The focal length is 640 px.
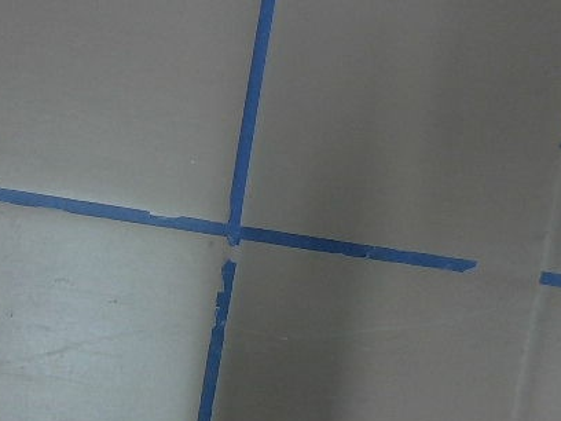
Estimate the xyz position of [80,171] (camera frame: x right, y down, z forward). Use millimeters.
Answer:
(-146, -29, 460)

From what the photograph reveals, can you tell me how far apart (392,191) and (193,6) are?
7.89 inches

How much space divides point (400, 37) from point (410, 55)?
0.049 ft

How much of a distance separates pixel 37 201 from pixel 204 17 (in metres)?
0.181

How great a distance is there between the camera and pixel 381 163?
48.2 cm

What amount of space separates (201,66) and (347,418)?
28.6cm

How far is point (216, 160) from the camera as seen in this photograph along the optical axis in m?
0.469

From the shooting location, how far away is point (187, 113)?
46.6cm

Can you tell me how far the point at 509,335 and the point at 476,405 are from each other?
0.196ft

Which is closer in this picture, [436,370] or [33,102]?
[33,102]

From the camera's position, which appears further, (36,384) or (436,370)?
(436,370)

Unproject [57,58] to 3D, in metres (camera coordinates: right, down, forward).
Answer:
(-0.161, -0.110, 0.455)

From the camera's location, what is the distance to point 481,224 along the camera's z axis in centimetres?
49.1

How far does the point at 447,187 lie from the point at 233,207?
16.2 cm

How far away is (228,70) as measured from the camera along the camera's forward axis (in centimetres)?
46.8

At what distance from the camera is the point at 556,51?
1.614ft

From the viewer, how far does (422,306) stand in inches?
19.24

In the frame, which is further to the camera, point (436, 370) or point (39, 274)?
point (436, 370)

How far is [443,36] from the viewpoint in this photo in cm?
48.3

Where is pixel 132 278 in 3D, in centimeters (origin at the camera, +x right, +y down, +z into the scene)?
(-10.9, 5.0, 46.6)

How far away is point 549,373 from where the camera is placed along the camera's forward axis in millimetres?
501
